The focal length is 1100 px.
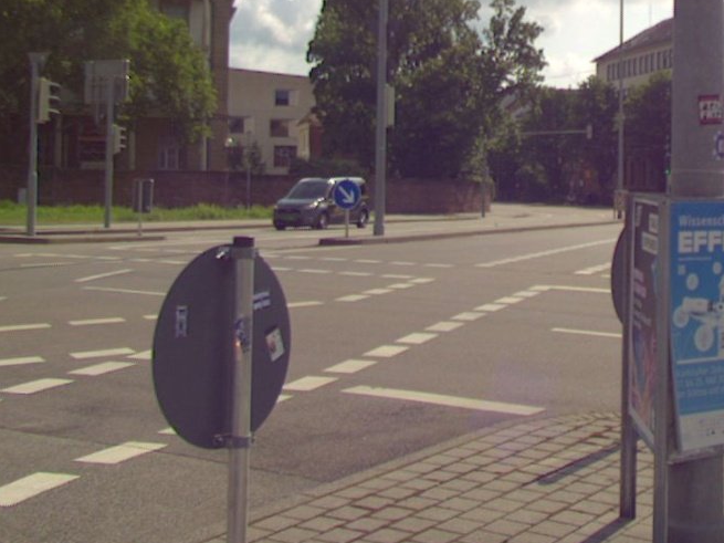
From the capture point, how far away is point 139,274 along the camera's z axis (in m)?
16.8

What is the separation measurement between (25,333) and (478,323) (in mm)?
4178

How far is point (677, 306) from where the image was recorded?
12097 mm

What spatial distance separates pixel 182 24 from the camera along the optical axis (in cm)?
7710

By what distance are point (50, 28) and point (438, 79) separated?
2652cm

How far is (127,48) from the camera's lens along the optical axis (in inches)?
2358

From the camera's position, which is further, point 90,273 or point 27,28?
point 27,28

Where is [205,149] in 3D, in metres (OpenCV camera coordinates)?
(-10.56, -8.25, 77.62)

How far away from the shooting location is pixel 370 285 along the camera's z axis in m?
14.8

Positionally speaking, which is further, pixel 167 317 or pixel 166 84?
pixel 166 84

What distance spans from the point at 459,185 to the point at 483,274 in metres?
62.0

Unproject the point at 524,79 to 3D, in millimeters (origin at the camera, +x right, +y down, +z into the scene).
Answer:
(11120, -12670, 73565)

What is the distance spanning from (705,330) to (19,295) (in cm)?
832

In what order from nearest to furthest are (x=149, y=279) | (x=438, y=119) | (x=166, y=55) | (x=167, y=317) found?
(x=167, y=317) < (x=149, y=279) < (x=166, y=55) < (x=438, y=119)

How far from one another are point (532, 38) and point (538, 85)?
5278 mm

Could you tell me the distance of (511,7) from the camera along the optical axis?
76.5m

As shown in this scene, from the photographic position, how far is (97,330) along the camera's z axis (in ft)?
35.9

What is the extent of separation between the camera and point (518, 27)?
76.5 metres

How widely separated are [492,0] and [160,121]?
2407 centimetres

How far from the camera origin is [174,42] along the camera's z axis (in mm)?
63810

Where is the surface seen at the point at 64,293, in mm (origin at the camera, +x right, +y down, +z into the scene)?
(-3599, 220, 14334)

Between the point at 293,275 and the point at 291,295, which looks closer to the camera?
the point at 291,295

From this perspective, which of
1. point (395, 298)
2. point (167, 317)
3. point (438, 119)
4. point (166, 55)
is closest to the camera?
point (167, 317)
